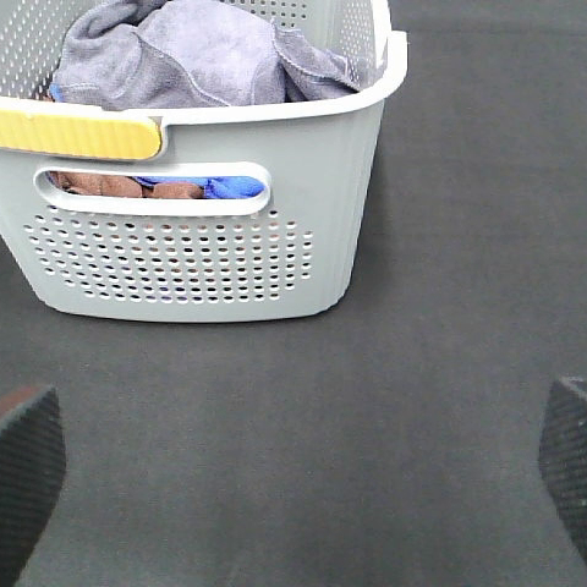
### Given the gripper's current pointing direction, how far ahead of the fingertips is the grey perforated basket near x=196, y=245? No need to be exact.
Around 9 inches.

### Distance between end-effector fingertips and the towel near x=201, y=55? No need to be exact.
Around 17 inches.

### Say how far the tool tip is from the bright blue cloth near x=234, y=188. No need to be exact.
Around 13 inches.

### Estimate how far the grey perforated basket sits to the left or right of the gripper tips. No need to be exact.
Left 2 inches.

